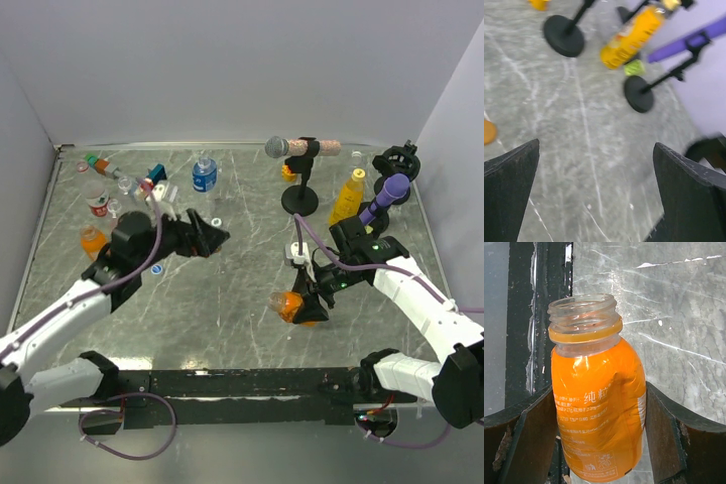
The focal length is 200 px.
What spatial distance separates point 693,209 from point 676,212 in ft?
0.07

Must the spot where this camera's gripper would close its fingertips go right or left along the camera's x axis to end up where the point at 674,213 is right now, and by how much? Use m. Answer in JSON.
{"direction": "right", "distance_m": 0.043}

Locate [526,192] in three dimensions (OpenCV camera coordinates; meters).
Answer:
(-0.050, 0.045, 0.124)

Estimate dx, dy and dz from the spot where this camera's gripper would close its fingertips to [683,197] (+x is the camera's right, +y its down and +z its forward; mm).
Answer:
(43, 17, -58)

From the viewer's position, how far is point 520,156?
0.11 m

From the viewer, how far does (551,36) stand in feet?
1.43

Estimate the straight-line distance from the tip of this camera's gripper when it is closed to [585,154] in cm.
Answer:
25.6

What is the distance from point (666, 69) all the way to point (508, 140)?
24.28 inches

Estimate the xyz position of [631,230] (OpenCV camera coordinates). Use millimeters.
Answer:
(56, 225, 403)

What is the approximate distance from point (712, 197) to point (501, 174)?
0.09 m

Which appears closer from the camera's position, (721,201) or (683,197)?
(721,201)

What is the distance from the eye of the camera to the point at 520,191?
11.4cm

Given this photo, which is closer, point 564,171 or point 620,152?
point 564,171

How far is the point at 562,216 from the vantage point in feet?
1.09

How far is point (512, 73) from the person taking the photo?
366mm

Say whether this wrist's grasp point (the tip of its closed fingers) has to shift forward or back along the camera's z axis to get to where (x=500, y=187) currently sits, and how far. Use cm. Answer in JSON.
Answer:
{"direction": "back", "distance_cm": 5.6}

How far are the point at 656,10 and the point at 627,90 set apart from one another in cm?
19.7

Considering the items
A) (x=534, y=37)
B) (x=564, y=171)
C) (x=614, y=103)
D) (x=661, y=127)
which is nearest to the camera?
(x=564, y=171)

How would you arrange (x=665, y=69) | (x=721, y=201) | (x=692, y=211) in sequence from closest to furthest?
(x=721, y=201) → (x=692, y=211) → (x=665, y=69)

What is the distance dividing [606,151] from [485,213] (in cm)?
35.8

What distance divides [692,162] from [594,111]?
0.36 meters

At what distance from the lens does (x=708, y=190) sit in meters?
0.07

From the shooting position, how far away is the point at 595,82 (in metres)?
0.49

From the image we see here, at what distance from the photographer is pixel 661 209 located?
0.47 m

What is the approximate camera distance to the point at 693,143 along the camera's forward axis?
32.5 centimetres

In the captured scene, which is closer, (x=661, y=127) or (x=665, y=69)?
(x=661, y=127)

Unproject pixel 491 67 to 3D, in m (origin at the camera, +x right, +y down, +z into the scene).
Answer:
(-0.201, -0.096, 0.347)
